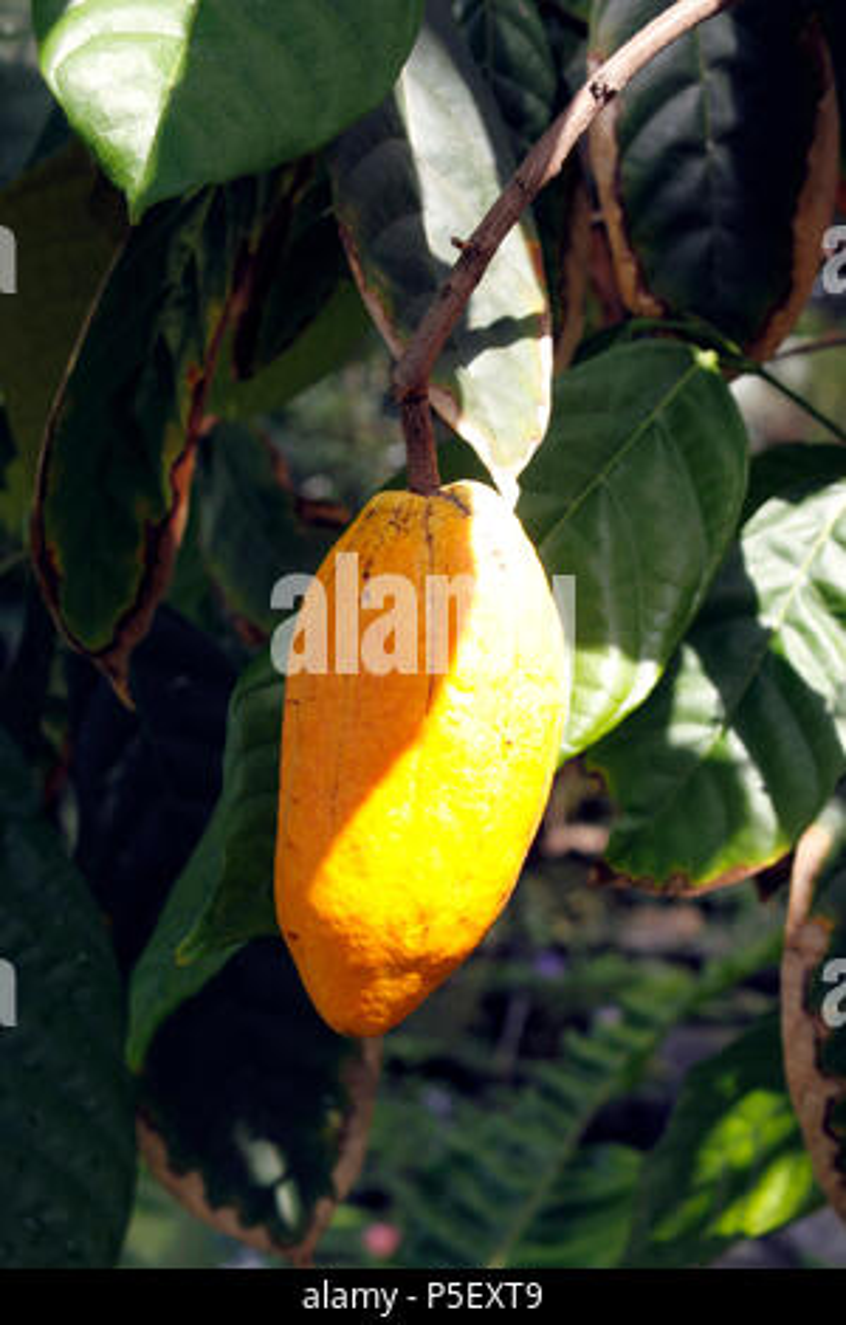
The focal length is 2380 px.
Of the two, the yellow cacao pod at <413, 748> and the leaf at <136, 421>, which one is farther back?
the leaf
From this vantage point, how far off is pixel <181, 370>?
~88.2 centimetres
In this picture, how far from the camera is pixel <610, 658>?
~78.7 centimetres
Tell me the distance between the camera and pixel <714, 184>.
~88.2 centimetres
In this picture, how far from the camera is pixel <652, 551>?
~81.4 centimetres
